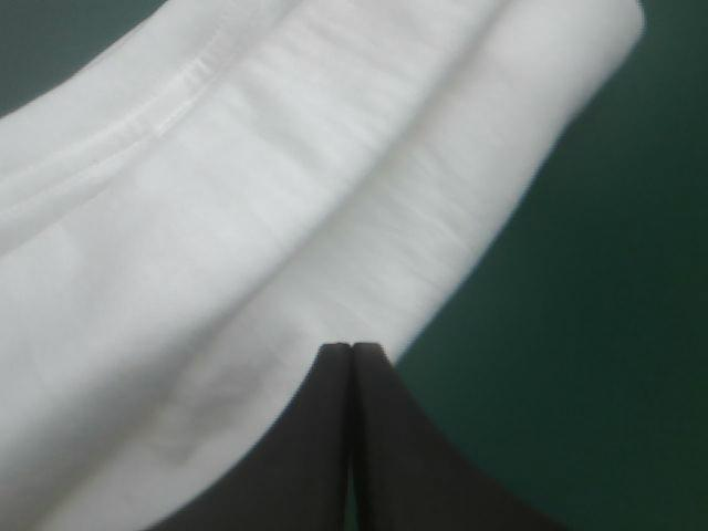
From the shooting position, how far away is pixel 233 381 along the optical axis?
17.1cm

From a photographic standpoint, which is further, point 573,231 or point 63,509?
point 573,231

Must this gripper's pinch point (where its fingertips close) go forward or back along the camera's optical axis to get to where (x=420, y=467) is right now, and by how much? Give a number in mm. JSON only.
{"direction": "back", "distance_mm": 48}

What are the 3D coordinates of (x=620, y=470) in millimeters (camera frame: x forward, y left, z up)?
(204, -100, -86)

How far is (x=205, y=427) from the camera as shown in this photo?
0.167 m

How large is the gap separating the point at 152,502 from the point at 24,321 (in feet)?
0.206

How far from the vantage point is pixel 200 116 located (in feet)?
0.598

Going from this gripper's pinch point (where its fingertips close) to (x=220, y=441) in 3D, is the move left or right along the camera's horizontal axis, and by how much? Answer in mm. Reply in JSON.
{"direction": "left", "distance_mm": 41}

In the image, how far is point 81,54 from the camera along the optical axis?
0.573ft

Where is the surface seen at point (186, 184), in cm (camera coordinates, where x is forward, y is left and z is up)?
(17.5, 5.2, 1.7)

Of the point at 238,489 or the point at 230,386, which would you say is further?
the point at 230,386

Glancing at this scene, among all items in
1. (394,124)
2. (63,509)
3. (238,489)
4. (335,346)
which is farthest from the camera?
(394,124)

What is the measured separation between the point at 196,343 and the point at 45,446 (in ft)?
0.152

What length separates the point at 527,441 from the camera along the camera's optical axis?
19.6 centimetres

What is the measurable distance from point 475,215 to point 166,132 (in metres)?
0.111

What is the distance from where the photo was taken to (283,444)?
0.078 metres

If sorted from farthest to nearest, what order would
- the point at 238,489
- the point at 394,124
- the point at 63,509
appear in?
the point at 394,124, the point at 63,509, the point at 238,489

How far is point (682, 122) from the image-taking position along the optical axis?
0.240m

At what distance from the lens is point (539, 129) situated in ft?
0.702

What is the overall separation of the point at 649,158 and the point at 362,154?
12.9 cm

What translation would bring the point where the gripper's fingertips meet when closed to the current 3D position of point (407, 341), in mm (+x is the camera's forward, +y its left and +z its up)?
(68, -18, -4)

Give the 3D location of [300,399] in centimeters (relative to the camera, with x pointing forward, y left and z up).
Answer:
(9.1, 0.8, -2.7)

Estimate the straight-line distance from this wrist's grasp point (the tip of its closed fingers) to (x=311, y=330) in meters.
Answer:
0.061

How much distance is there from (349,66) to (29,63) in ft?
0.336

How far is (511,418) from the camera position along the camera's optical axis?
195mm

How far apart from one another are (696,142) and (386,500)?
241 millimetres

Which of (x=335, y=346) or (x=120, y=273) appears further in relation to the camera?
(x=120, y=273)
